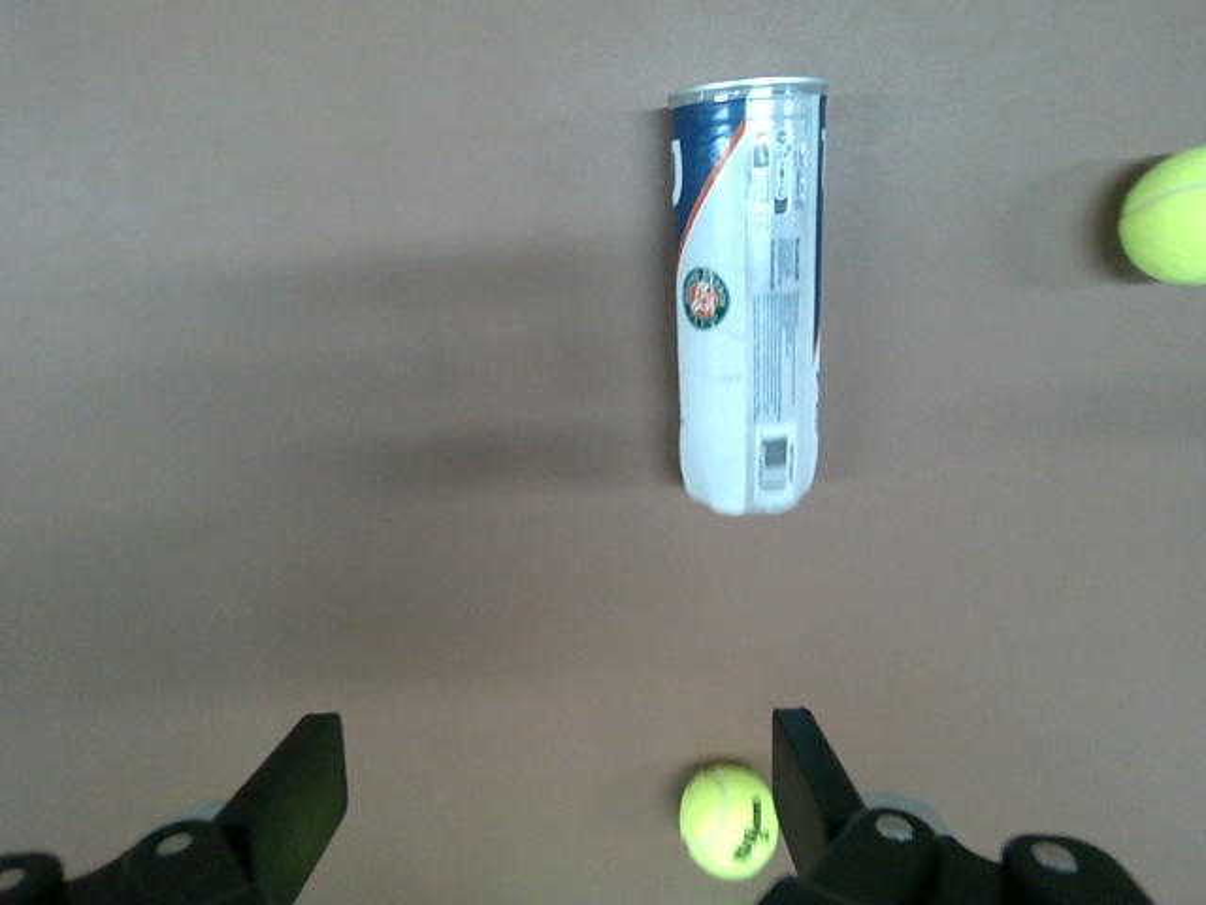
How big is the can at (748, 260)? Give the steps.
True size ~ 20.3 cm
Edges: (748, 80), (748, 513)
Apparent size = 513 - 80 = 433 px
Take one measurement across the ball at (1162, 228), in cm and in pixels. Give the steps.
True size ~ 5.6 cm
Edges: (1162, 163), (1162, 279)
Apparent size = 279 - 163 = 116 px
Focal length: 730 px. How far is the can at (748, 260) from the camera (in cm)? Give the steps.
Depth = focal length * true size / apparent size = 730 * 20.3 / 433 = 34.2 cm
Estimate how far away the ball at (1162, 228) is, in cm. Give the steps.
Depth = focal length * true size / apparent size = 730 * 5.6 / 116 = 35.2 cm
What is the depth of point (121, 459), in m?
0.46
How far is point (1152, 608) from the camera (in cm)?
46.8
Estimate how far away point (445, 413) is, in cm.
43.8
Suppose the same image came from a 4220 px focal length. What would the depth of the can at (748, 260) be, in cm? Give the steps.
Depth = focal length * true size / apparent size = 4220 * 20.3 / 433 = 197.8 cm
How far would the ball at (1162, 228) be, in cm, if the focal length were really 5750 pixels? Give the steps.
Depth = focal length * true size / apparent size = 5750 * 5.6 / 116 = 277.6 cm
